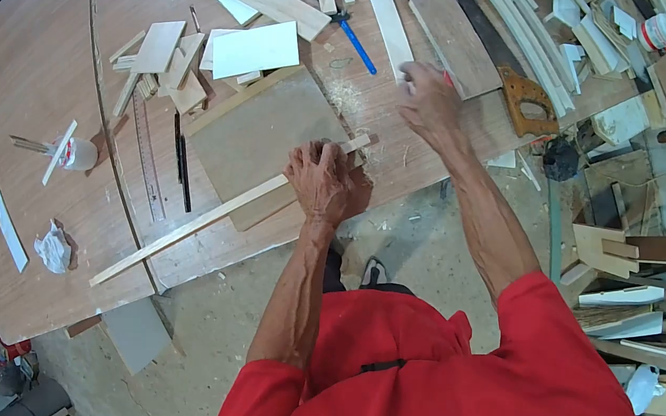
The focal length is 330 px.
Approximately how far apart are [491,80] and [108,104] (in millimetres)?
762

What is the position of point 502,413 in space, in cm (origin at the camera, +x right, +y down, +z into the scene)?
(13.3, 16.1, 19.2)

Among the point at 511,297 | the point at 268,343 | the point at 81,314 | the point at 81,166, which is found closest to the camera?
the point at 511,297

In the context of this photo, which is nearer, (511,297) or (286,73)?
(511,297)

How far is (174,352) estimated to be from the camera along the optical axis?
4.300ft

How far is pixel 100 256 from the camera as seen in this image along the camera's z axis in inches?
21.41

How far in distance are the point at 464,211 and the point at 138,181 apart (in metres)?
0.559

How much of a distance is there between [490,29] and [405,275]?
1.031 m

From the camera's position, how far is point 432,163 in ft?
1.769

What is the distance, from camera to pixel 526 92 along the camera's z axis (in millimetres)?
510

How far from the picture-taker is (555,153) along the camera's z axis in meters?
1.261

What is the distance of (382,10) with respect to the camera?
52.3 cm

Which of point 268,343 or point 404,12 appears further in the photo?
point 404,12

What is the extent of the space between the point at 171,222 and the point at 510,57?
0.710m

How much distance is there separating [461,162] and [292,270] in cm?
26.5

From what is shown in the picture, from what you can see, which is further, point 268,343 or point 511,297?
point 268,343

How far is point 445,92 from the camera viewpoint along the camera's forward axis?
1.320 feet

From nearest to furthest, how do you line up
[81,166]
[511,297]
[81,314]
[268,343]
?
1. [511,297]
2. [268,343]
3. [81,166]
4. [81,314]

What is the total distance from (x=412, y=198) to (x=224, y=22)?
995 mm

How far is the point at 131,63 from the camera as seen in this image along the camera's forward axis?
0.512 meters

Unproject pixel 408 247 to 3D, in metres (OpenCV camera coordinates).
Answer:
(0.314, 0.166, 1.327)

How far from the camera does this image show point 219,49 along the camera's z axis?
51.4 cm

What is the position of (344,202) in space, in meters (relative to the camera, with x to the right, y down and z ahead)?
(0.017, -0.007, 0.478)
